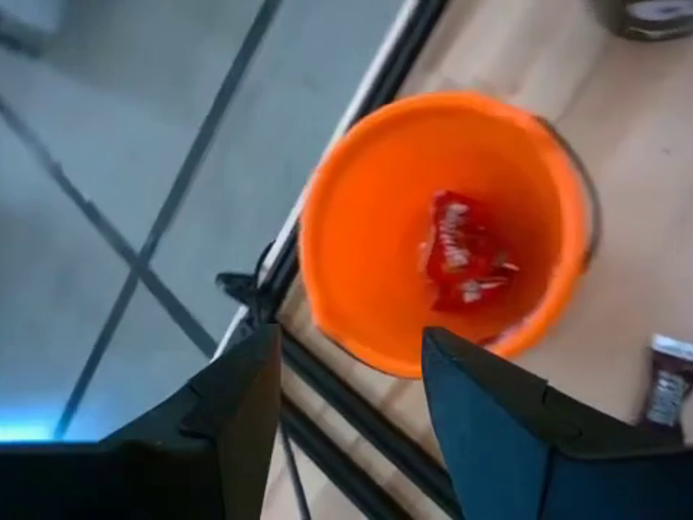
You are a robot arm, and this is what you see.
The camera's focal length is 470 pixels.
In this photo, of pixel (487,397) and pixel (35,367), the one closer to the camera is pixel (487,397).
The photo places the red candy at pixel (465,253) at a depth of 0.36m.
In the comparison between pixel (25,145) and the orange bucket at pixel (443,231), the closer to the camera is the orange bucket at pixel (443,231).
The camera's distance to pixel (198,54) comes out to 1.75m.
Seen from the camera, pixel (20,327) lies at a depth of 2.24m.
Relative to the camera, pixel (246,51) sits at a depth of 1.64m.
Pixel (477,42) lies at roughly 0.40m from the camera.
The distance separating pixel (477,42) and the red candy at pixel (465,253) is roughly 0.19m.
